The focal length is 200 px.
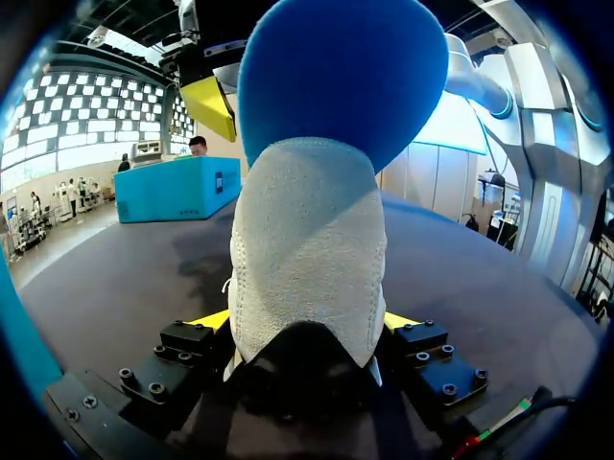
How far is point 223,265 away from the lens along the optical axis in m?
0.231

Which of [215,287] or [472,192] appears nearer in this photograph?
[215,287]

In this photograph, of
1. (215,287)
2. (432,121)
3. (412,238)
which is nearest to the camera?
(215,287)

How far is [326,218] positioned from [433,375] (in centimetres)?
7.0

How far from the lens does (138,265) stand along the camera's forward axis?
0.207 m

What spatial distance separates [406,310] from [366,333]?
4.38 inches

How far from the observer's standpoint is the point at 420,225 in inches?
15.94

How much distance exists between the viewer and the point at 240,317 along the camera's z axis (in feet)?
0.240

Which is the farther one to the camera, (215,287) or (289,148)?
(215,287)

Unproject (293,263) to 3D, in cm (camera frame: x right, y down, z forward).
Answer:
(-0.4, 1.0, 7.1)

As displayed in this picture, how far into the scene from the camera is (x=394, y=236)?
341mm

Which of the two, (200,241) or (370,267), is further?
(200,241)

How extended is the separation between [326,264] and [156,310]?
171 mm

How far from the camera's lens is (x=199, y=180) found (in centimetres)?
38.1

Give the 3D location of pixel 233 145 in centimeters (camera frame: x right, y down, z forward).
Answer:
(-89.8, -112.0, 225.0)

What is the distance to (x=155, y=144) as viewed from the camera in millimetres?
2629

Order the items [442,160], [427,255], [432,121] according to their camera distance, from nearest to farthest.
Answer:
[427,255]
[432,121]
[442,160]

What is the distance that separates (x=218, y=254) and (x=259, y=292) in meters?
0.214

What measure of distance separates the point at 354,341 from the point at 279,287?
36mm

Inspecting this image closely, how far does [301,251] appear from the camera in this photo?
7.1cm

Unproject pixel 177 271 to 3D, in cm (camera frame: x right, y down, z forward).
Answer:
(-15.4, 4.5, 20.8)

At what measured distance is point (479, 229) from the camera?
1979 mm

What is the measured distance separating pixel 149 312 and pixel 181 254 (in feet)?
0.423
